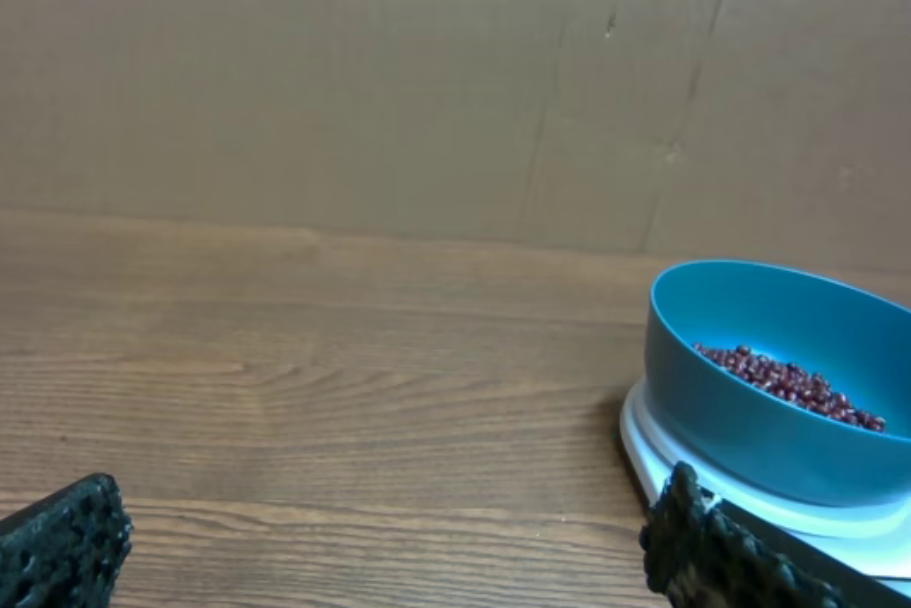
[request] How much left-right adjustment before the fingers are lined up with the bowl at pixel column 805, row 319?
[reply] Looks like 26.7 cm to the right.
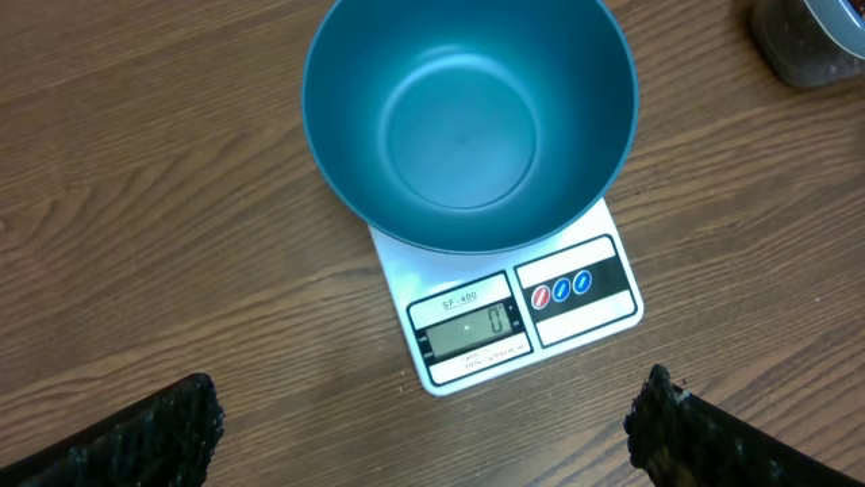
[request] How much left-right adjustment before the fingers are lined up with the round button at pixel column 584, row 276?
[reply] Looks like 9.8 cm to the right.
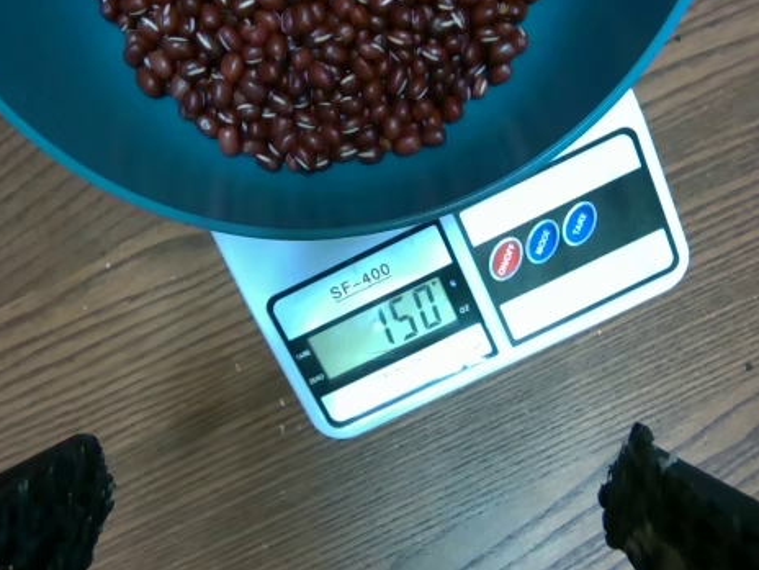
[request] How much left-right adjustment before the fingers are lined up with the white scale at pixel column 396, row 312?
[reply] Looks like 1.1 cm to the right.
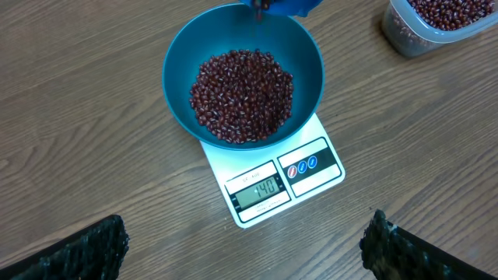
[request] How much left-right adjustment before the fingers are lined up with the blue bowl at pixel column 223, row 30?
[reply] Looks like 3.2 cm to the left.
